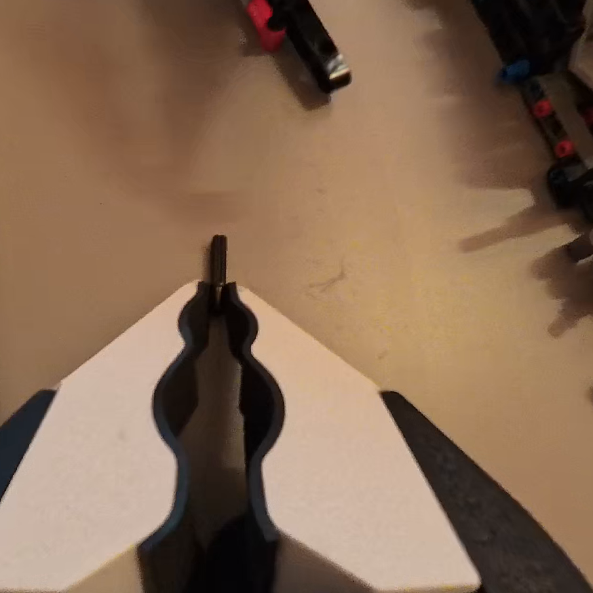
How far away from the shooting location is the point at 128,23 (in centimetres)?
17.3

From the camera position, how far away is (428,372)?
166mm

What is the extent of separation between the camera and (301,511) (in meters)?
0.071

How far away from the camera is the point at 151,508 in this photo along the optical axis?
0.225ft

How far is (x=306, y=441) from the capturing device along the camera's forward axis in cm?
8.4

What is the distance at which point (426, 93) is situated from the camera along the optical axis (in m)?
0.198
